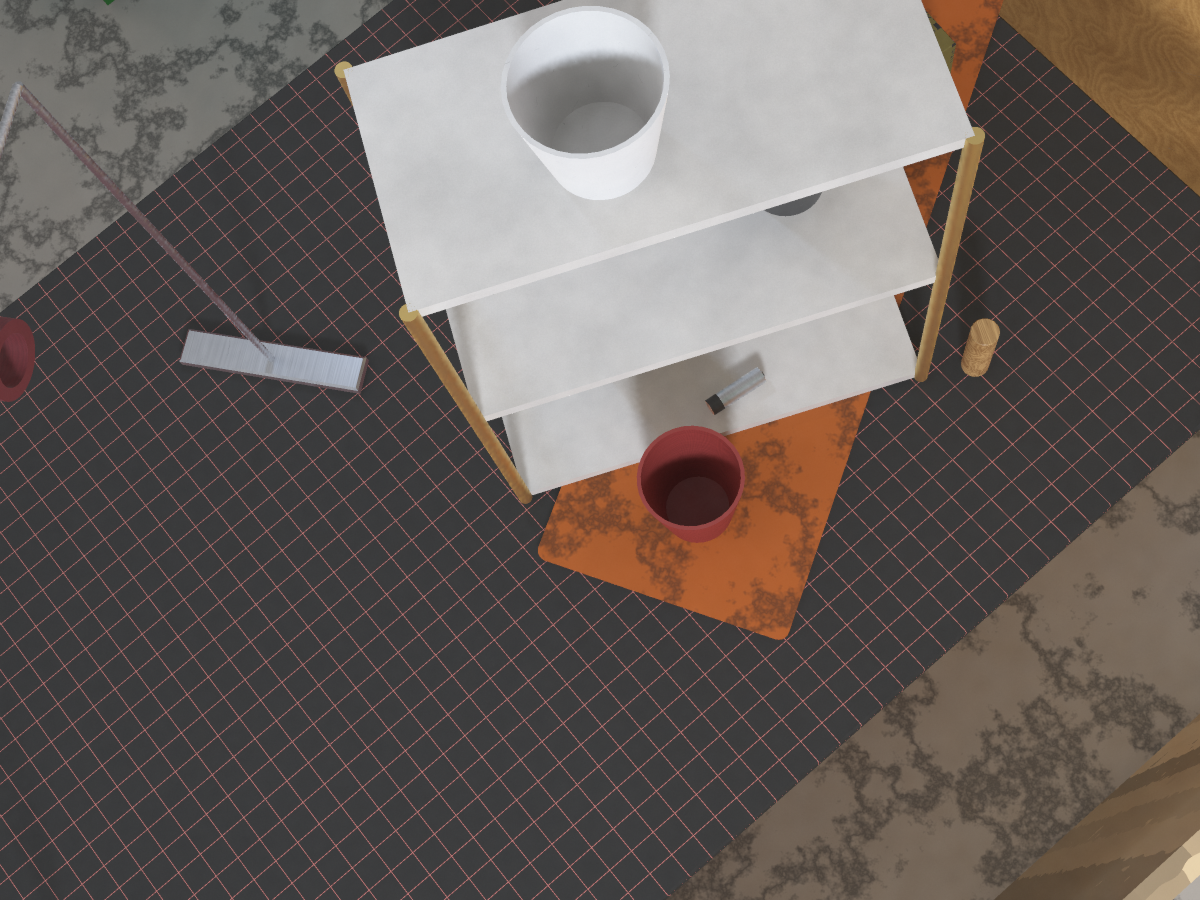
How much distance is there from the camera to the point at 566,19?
2.876 ft

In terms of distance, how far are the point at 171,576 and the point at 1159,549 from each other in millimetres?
1169

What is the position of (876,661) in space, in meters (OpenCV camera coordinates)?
(0.213, 0.163, 1.255)

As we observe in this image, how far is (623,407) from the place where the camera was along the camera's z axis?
132.2 centimetres

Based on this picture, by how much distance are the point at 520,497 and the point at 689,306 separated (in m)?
0.26

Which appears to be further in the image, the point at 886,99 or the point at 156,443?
the point at 156,443

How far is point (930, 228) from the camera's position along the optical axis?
134.9 centimetres

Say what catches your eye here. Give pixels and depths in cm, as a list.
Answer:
- cylinder (980, 347): 124.4 cm
- battery (735, 391): 130.0 cm

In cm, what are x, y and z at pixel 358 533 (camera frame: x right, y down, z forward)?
(-19.7, 6.8, 133.2)

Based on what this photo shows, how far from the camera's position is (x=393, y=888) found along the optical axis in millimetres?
1250

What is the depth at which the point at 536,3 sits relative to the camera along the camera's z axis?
1451 mm

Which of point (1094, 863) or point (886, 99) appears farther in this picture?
point (1094, 863)

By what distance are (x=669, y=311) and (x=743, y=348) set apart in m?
0.21

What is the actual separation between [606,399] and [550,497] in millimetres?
92

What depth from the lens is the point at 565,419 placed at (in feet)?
4.35

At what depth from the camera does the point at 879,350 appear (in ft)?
4.30

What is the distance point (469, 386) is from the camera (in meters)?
1.12

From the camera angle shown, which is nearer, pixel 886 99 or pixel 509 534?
pixel 886 99
